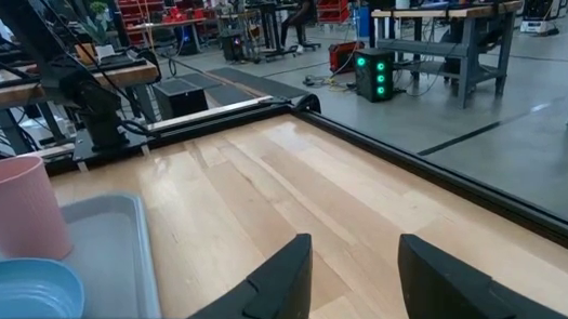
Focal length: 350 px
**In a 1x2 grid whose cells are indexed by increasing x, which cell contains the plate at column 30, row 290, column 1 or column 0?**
Column 0

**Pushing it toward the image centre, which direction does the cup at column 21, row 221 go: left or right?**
Right

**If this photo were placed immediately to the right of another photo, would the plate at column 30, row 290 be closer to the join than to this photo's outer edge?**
Yes

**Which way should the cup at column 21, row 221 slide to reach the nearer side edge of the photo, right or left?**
Left

